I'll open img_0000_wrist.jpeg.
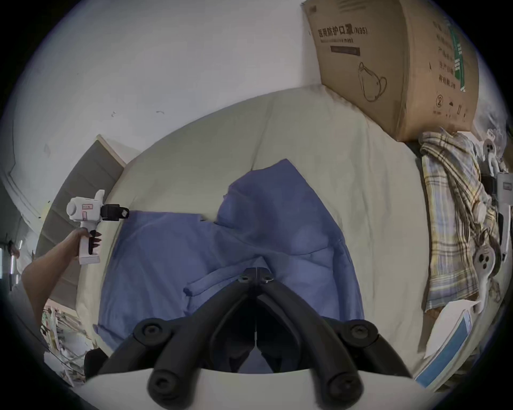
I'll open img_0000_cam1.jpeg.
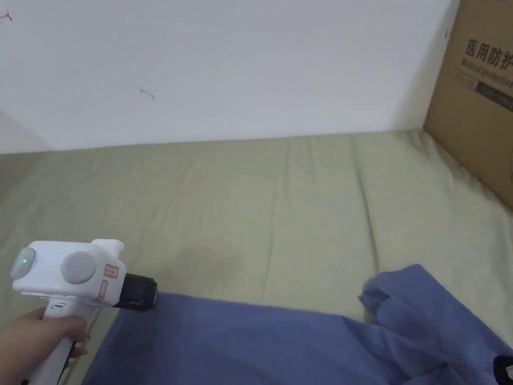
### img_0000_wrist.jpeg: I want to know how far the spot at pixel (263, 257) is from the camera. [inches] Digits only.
7.9

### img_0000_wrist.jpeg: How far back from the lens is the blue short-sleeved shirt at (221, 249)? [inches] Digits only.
9.0

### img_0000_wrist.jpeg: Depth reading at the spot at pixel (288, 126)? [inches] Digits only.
15.4

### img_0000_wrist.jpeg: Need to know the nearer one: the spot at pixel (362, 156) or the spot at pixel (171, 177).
spot at pixel (362, 156)

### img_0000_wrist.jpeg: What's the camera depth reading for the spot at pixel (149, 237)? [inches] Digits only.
12.2

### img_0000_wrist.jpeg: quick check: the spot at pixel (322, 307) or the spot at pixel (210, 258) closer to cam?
spot at pixel (322, 307)

